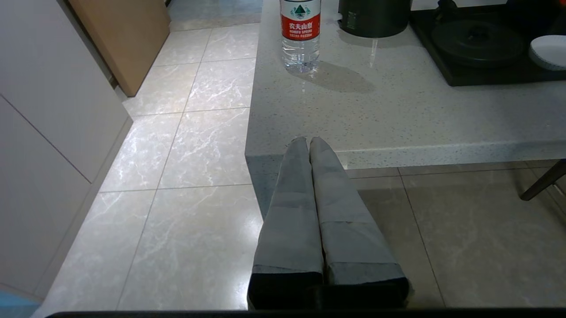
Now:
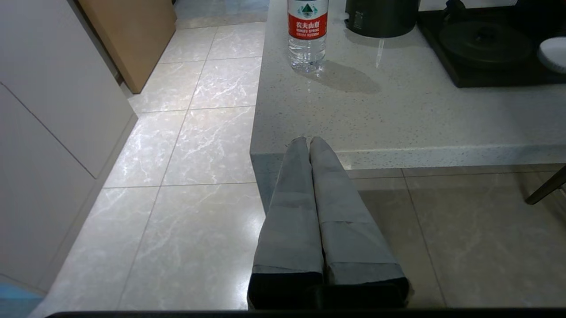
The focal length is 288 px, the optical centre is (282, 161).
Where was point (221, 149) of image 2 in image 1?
[218, 151]
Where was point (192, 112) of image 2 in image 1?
[187, 114]
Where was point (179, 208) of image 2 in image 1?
[176, 211]
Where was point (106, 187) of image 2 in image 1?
[102, 191]
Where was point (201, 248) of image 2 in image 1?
[199, 251]
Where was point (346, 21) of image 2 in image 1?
[339, 21]
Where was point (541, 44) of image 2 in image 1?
[532, 42]
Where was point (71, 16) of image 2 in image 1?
[63, 20]
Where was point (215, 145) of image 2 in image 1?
[211, 147]
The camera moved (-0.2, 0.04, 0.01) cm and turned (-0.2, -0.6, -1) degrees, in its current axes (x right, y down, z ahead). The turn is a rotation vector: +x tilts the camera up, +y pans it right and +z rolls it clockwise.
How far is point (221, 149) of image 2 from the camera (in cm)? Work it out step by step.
Match in image 1: (218, 151)
Lens distortion: small
Corrected for the turn = (218, 151) rotated by (0.2, 0.6, 1) degrees = (221, 149)
Parallax in x = 221 - 221 = 0 px, too small to triangulate
Depth ≈ 158.2 cm
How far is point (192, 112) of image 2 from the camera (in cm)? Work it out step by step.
Match in image 1: (187, 114)
Lens distortion: small
Corrected for the turn = (187, 114) rotated by (0.2, 0.6, 1) degrees = (191, 112)
Parallax in x = 191 - 192 = -1 px, too small to triangulate
Depth ≈ 183.0 cm
